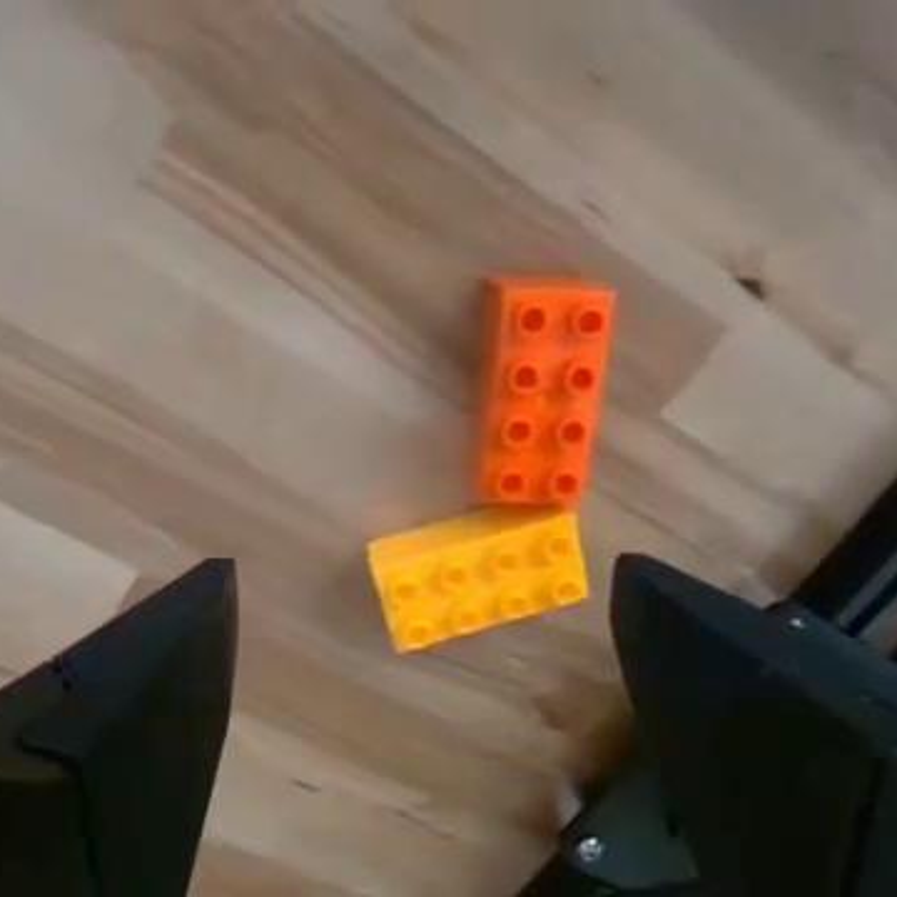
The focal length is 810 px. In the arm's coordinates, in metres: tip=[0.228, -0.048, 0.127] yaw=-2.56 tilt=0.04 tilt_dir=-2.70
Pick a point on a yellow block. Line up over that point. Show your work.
Yellow block: at (479, 574)
Spot straight below the gripper: (371, 343)
Gap right in the picture ≈ 0.033 m
Gap up in the picture ≈ -0.068 m
Picture right, in the arm's axes = (cos(yaw), sin(yaw)) = (cos(-2.56), sin(-2.56)) = (-0.836, -0.549)
Picture up, in the arm's axes = (-sin(yaw), cos(yaw)) = (0.549, -0.836)
Move = gap right × picture right + gap up × picture up = 0.033 × (-0.836, -0.549) + (-0.068) × (0.549, -0.836) = (-0.065, 0.039) m
New position = tip + move = (0.228, -0.048) + (-0.065, 0.039) = (0.163, -0.009) m
Distance to move = √((-0.065)² + 0.039²) = 0.076 m
Lined up already (within 0.02 m)? 0.076 ≥ 0.02, so no
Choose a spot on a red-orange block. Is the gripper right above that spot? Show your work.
Red-orange block: at (546, 384)
Spot straight below the gripper: (371, 343)
Gap right in the picture ≈ 0.049 m
Gap up in the picture ≈ -0.009 m
Picture right, in the arm's axes = (cos(yaw), sin(yaw)) = (cos(-2.56), sin(-2.56)) = (-0.836, -0.549)
Picture up, in the arm's axes = (-sin(yaw), cos(yaw)) = (0.549, -0.836)
Move = gap right × picture right + gap up × picture up = 0.049 × (-0.836, -0.549) + (-0.009) × (0.549, -0.836) = (-0.046, -0.019) m
New position = tip + move = (0.228, -0.048) + (-0.046, -0.019) = (0.182, -0.067) m
Distance to move = √((-0.046)² + (-0.019)²) = 0.050 m
Lined up (within 0.02 m)? 0.050 ≥ 0.02, so no
